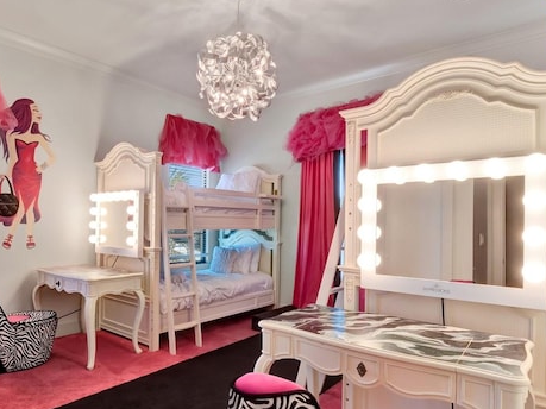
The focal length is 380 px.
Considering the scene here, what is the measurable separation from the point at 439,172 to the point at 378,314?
0.81 meters

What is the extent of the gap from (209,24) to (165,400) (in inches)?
110

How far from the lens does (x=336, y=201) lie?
4297mm

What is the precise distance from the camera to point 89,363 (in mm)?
2787

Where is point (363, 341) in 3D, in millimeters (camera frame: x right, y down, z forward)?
(376, 584, 1626)

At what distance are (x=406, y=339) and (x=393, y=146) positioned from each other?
104 centimetres

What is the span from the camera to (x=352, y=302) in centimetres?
221

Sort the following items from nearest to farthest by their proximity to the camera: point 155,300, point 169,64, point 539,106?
point 539,106 < point 155,300 < point 169,64

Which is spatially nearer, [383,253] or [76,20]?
[383,253]

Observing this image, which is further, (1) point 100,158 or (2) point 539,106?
(1) point 100,158

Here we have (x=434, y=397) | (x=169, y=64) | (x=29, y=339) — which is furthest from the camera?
(x=169, y=64)

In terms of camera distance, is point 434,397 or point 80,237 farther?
point 80,237

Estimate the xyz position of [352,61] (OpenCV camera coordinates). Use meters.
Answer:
(0.75, -1.38, 3.86)

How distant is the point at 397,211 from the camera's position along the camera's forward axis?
2177 mm

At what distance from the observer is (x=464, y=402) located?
1.41 meters

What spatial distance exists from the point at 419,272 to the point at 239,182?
9.93ft

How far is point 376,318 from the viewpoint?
2.01m

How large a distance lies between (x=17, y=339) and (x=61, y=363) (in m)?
0.41

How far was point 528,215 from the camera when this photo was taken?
5.90 feet

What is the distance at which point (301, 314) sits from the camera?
6.70ft

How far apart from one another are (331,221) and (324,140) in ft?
2.91

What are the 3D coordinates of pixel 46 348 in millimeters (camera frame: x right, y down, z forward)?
(-1836, 1174, 2857)

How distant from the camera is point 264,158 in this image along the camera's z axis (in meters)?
4.92
